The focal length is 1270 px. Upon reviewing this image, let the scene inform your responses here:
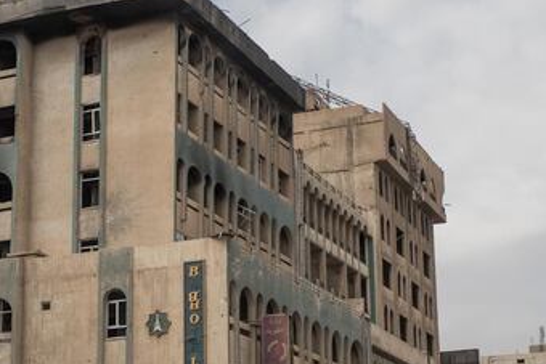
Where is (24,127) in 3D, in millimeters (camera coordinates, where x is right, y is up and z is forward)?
(-11561, 2544, 59197)

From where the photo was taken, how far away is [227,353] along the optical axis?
49.7 metres

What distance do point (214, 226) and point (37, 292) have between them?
1038 centimetres

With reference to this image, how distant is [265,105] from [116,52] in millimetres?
11819

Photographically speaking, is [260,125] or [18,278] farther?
[260,125]

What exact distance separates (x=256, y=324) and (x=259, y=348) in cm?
103

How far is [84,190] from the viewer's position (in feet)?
192

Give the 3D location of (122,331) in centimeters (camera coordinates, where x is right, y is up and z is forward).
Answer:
(-611, -608, 5151)

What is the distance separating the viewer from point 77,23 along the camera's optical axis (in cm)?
5970

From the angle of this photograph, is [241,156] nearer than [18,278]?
No

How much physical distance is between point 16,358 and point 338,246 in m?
28.1

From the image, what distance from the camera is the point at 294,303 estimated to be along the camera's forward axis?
57.6 meters

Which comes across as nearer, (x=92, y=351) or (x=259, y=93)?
(x=92, y=351)

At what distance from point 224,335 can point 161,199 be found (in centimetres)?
881

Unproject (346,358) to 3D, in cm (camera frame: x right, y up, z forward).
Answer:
(360, -871, 6259)

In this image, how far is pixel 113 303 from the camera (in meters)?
52.1

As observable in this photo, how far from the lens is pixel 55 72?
60206mm

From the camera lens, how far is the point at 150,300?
51.1 metres

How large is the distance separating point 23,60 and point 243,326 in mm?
17433

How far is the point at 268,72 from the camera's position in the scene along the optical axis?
66.9m

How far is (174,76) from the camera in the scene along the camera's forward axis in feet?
190
